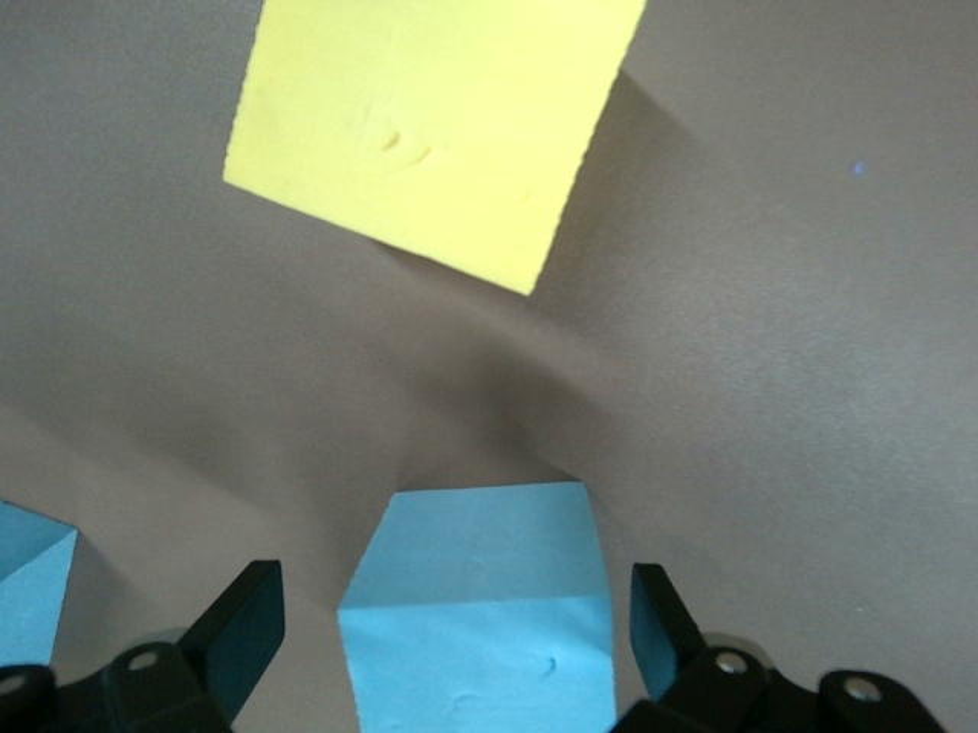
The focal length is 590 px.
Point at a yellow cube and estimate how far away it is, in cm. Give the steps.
Location: (425, 125)
Edge pixels: (259, 27), (585, 148)
Span in pixels = √((585 − 259)² + (148 − 27)²) = 348 px
True span ≈ 6.0 cm
Depth = focal length × true span ÷ span in pixels = 590 × 6.0 ÷ 348 = 10.2 cm
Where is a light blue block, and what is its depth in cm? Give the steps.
Location: (477, 603)
Edge pixels: (339, 615), (610, 606)
Span in pixels = √((610 − 339)² + (615 − 606)²) = 271 px
True span ≈ 6.0 cm
Depth = focal length × true span ÷ span in pixels = 590 × 6.0 ÷ 271 = 13.1 cm
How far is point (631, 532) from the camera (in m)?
0.186
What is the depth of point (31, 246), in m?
0.177
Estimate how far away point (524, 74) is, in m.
0.100
